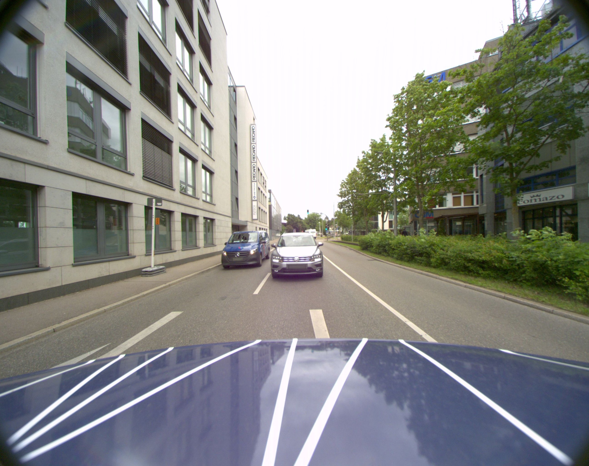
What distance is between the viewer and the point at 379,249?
46.2 ft

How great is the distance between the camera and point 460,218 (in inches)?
987

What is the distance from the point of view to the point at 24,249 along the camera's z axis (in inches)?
195

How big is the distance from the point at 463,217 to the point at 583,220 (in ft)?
40.0

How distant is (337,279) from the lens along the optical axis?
25.2 ft

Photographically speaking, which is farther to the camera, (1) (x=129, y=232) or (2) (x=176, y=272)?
(2) (x=176, y=272)

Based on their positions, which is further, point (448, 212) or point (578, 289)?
point (448, 212)

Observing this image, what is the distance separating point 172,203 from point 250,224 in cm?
1719

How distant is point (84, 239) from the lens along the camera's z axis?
20.5 feet

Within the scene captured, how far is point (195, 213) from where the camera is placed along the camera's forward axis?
1265cm

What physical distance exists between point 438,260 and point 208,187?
1510cm

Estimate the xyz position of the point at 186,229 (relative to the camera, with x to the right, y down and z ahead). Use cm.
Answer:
(-631, -36, 1192)

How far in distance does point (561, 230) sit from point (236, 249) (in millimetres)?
21321

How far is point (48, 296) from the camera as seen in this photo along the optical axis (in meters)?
5.08

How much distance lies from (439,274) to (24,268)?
12144 mm

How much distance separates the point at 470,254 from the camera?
263 inches

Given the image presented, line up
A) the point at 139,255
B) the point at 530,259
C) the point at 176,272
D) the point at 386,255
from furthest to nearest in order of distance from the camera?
the point at 386,255, the point at 176,272, the point at 139,255, the point at 530,259

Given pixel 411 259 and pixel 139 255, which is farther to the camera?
pixel 411 259

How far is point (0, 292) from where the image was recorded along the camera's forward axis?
4.26 metres

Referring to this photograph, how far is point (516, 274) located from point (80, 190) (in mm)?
12016

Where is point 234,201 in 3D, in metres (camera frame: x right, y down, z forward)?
(-7.81, -4.34, 26.51)

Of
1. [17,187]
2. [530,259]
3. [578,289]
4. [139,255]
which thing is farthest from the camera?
[139,255]

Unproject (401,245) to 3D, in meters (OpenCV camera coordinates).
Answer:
(5.45, 0.52, 10.65)
